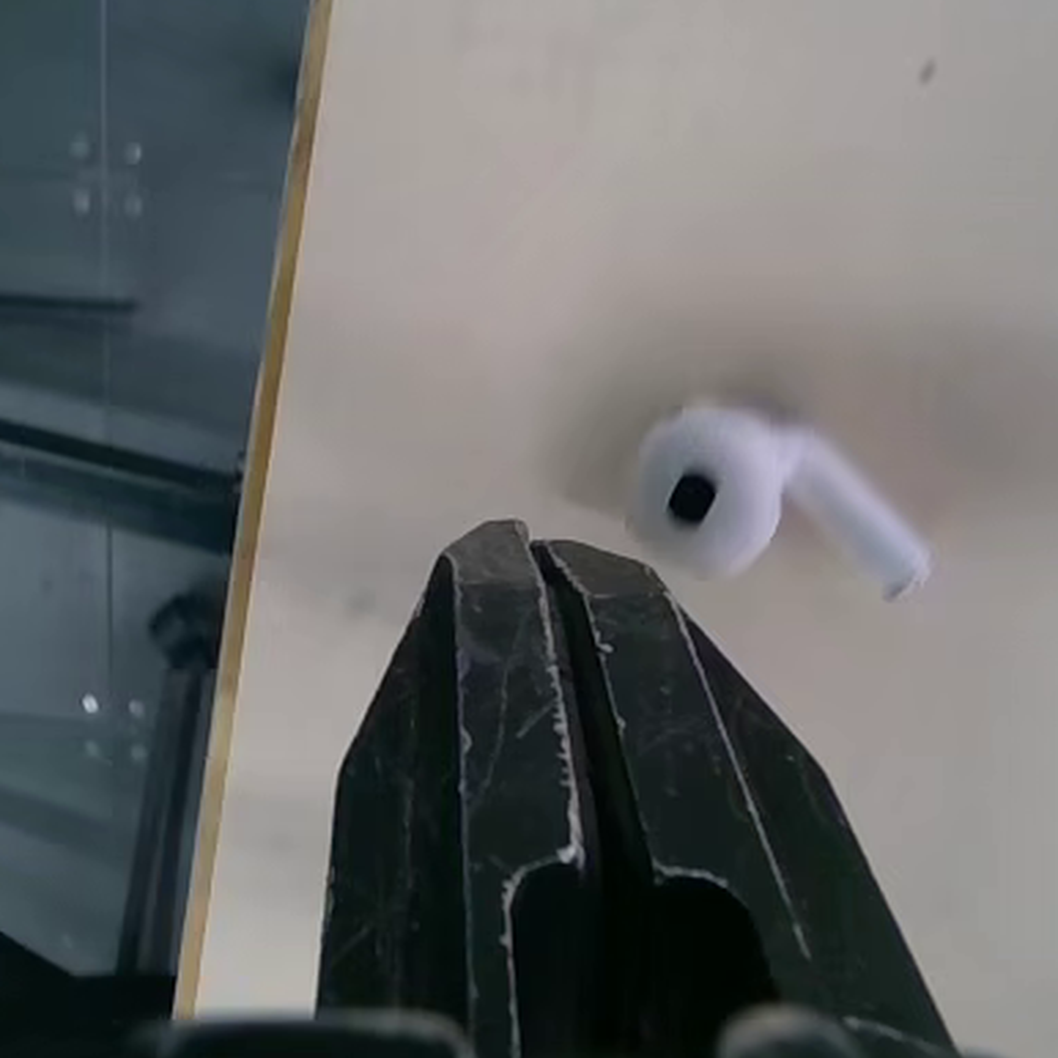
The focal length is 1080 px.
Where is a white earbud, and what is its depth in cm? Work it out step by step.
Pixel: (716, 475)
Edge pixels: (637, 483), (893, 511)
Size in pixels = sqrt((893 - 637)^2 + (511 - 483)^2) = 258 px
Actual size: about 2.5 cm
Depth = focal length * actual size / size in pixels = 1080 * 2.5 / 258 = 10.5 cm
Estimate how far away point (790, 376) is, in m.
0.107
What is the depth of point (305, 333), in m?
0.113
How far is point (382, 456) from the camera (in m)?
0.115
